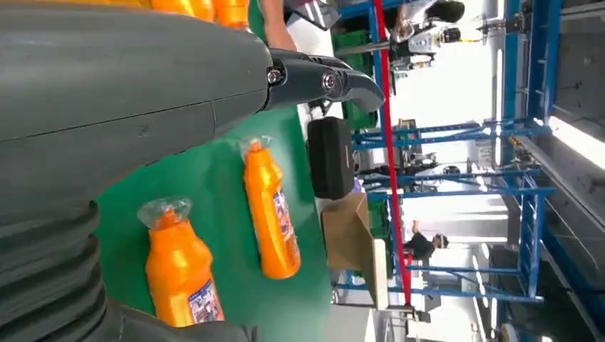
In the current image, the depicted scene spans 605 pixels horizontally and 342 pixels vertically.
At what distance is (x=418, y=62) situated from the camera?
12.741 ft
